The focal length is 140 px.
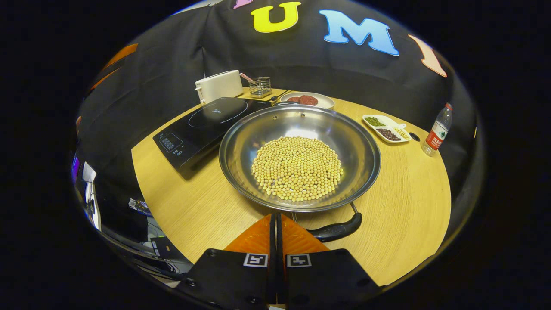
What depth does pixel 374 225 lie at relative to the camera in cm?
15.3

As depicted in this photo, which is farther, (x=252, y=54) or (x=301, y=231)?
(x=252, y=54)

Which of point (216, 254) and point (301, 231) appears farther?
point (301, 231)

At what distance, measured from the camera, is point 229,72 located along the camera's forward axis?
1.600 feet

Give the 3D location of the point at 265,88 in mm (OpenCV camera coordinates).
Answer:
(-55, -369, 576)

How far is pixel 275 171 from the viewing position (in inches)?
9.40

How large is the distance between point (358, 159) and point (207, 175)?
28.9 cm

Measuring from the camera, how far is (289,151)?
0.270 meters

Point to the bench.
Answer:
[400, 206]

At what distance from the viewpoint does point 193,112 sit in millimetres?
405

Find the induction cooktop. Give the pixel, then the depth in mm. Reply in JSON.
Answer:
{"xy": [202, 127], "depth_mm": 309}

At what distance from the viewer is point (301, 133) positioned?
303 mm

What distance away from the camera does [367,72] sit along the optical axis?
0.394 metres

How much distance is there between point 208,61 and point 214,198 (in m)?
1.028

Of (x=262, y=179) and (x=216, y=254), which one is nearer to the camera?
(x=216, y=254)

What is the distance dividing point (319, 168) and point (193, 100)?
3.766 ft

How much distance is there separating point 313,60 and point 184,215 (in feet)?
2.586

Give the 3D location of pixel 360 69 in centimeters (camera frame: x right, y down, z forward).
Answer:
(36.4, -44.2, 40.1)

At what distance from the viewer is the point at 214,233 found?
0.540 ft
